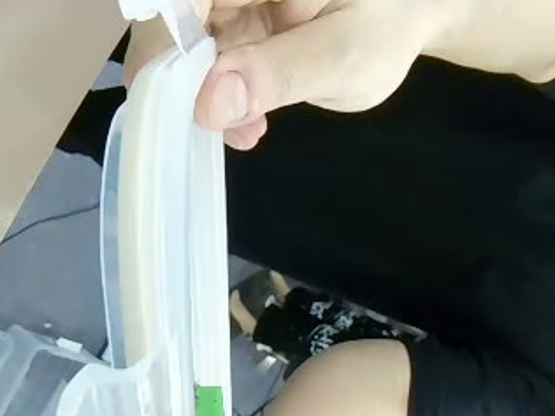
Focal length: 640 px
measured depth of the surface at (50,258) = 1.80 meters
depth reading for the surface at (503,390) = 0.53 meters
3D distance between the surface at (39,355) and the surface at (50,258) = 0.32 meters
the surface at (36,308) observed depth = 1.83 meters
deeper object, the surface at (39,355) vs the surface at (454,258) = the surface at (39,355)
